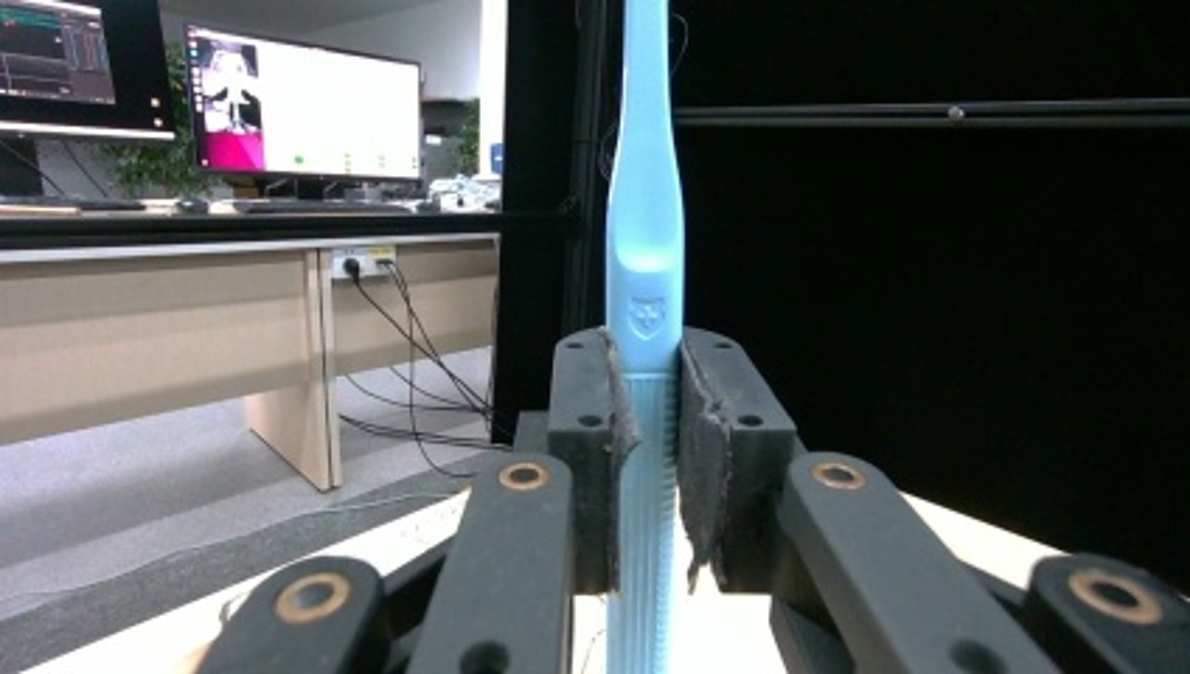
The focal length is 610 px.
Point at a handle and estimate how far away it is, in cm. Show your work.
Location: (641, 349)
Opposite edges: (613, 337), (680, 337)
Size in pixels = 680 - 613 = 67 px
True size ≈ 1.1 cm
Distance from the camera = focal length · true size / size in pixels = 610 · 1.1 / 67 = 10.0 cm
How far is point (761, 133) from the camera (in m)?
1.142
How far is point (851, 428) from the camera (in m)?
1.112
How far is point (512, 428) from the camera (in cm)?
154.9
